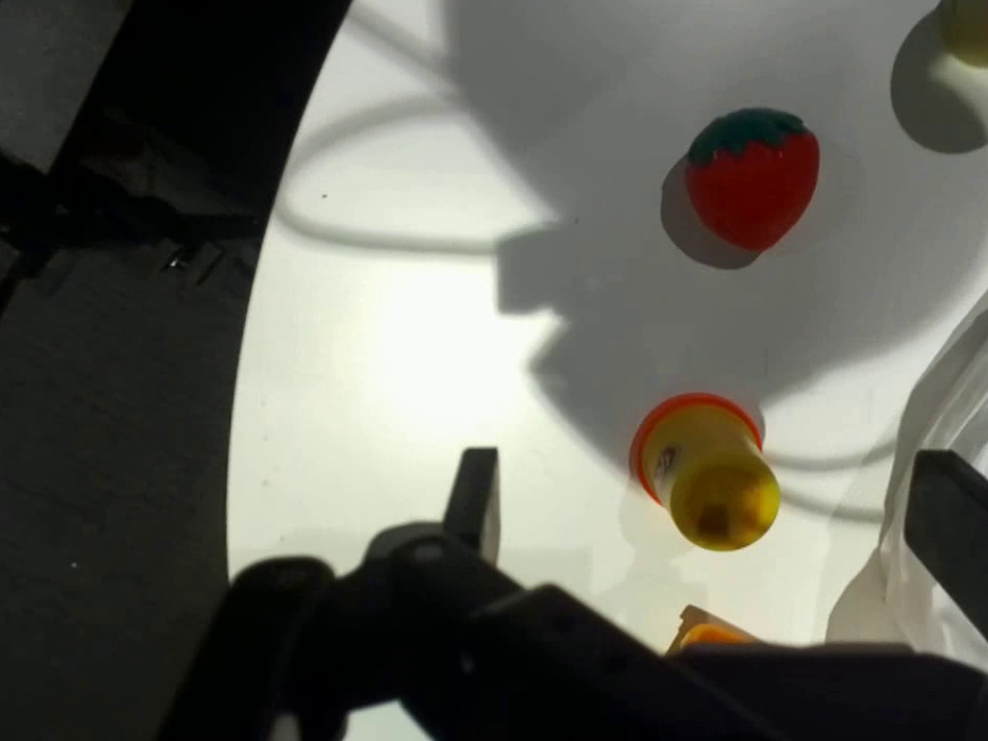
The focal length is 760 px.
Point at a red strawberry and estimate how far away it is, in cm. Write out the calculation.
Position in the image: (755, 186)
Endpoints: (708, 229), (796, 115)
Size in the image = √((796 − 708)² + (229 − 115)²) = 144 px
True size ≈ 4.7 cm
Distance = focal length × true size / size in the image = 760 × 4.7 / 144 = 24.8 cm
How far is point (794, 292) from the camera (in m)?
0.302
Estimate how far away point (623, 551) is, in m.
0.325
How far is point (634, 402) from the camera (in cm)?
31.2
